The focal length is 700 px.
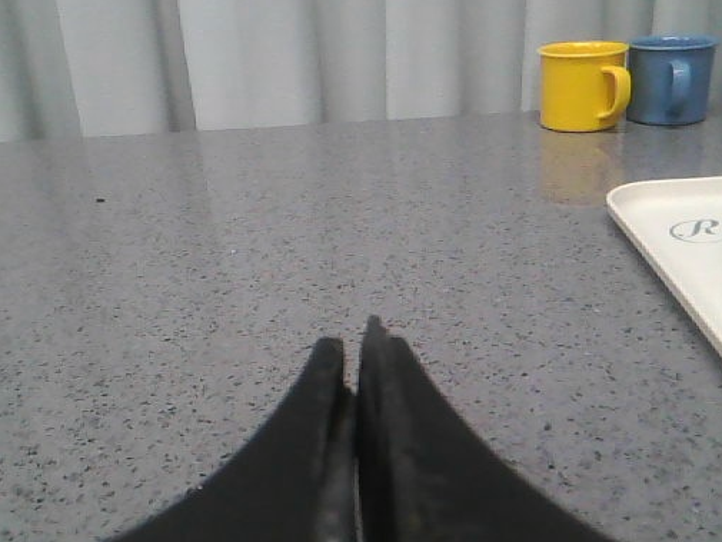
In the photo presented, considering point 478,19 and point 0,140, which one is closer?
point 478,19

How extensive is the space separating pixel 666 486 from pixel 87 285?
1.001 feet

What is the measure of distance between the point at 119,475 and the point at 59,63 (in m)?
0.574

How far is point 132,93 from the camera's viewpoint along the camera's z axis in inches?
27.77

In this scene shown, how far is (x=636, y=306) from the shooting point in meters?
0.325

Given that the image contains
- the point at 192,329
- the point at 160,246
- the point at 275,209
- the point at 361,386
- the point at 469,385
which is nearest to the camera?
the point at 361,386

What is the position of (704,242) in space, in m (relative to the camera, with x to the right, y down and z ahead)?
(0.184, -0.016, 0.377)

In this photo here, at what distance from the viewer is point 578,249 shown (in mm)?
386

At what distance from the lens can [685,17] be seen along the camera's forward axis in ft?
2.130

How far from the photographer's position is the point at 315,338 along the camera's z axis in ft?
1.050

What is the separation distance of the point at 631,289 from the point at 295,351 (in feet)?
0.536

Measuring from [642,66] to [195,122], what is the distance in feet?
1.438

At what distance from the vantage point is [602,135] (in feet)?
1.952

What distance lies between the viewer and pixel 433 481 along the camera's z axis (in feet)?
0.246

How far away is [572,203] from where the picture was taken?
0.451 metres

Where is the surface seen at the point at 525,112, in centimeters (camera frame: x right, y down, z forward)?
(16.4, -15.9, 69.3)

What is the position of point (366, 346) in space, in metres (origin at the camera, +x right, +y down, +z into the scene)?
(0.001, 0.013, 0.120)

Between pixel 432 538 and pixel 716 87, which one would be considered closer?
pixel 432 538

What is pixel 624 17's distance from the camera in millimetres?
670

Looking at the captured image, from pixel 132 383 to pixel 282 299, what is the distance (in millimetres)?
88

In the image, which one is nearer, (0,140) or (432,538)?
(432,538)

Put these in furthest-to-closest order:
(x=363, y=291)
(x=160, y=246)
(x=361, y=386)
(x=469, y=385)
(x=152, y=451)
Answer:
(x=160, y=246) > (x=363, y=291) > (x=469, y=385) > (x=152, y=451) > (x=361, y=386)

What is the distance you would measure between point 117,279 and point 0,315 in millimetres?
60
